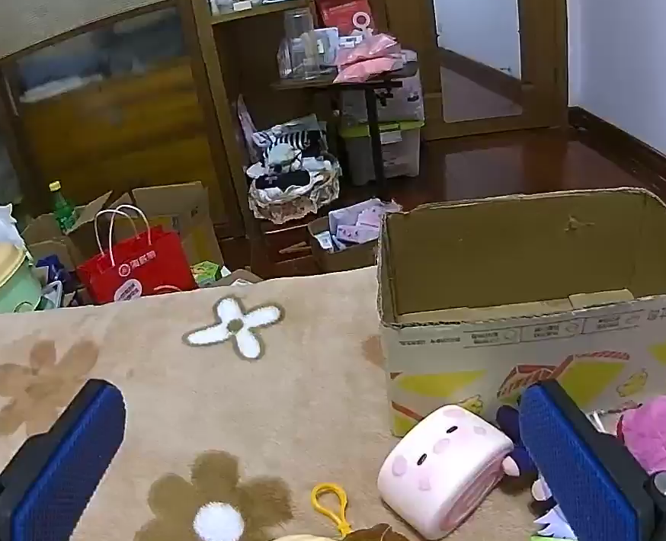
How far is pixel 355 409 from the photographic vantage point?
352 mm

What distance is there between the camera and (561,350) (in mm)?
263

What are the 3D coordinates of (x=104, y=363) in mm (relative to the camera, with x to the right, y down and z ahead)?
(-232, 97, 433)

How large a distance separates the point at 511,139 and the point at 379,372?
6.158ft

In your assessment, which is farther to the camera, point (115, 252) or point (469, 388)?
point (115, 252)

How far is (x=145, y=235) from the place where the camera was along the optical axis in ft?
3.242

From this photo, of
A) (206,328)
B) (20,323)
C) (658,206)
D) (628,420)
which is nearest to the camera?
(628,420)

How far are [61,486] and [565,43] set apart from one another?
2.307 meters

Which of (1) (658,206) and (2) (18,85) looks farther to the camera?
(2) (18,85)

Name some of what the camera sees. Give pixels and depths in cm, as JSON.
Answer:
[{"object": "flower-patterned plush blanket", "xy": [177, 399], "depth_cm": 38.2}]

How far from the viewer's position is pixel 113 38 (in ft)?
3.880

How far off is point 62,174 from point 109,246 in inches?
26.80

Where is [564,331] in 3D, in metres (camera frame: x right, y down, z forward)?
(0.137, 0.037, 0.254)

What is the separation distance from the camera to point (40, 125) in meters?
1.261

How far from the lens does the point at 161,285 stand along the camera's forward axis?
3.261ft

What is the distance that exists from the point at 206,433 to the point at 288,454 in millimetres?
72

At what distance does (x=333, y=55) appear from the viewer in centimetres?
120.7

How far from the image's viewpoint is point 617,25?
146.5cm
